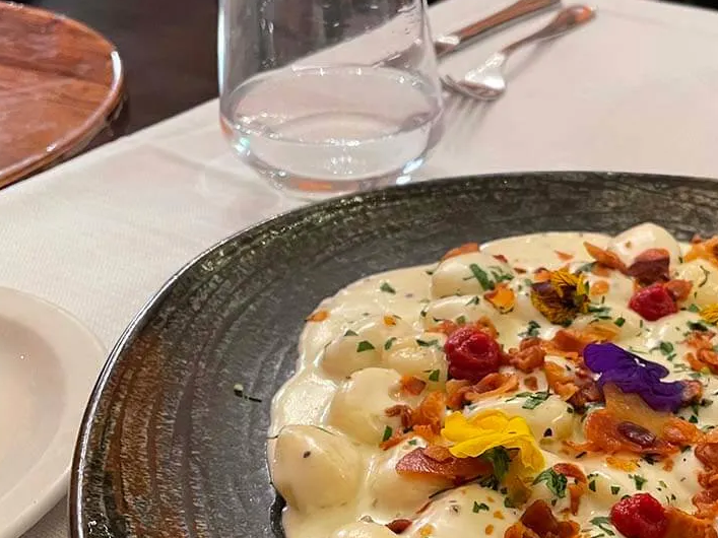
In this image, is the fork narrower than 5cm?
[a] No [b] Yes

b

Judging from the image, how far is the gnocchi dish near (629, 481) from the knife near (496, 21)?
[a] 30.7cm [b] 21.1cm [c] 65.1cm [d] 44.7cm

d

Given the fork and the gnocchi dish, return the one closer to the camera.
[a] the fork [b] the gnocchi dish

b

